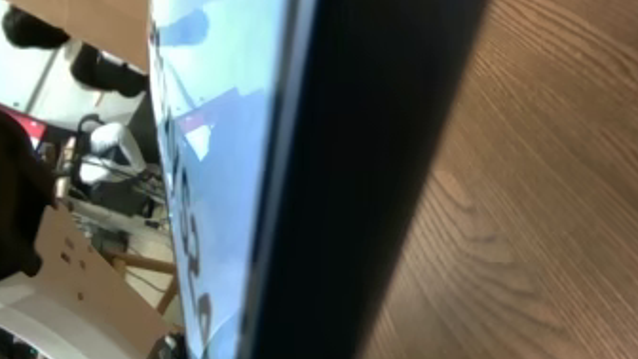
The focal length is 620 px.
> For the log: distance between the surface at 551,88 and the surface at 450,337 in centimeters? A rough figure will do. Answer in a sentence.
The 3D distance between the surface at 551,88 and the surface at 450,337 comes to 21 centimetres.
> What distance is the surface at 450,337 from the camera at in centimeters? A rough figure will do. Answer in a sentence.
The distance from the camera to the surface at 450,337 is 49 centimetres.
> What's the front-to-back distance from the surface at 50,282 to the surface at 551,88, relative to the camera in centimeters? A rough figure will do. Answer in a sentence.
Subtracting the depth of the surface at 50,282 from that of the surface at 551,88 gives 19 centimetres.
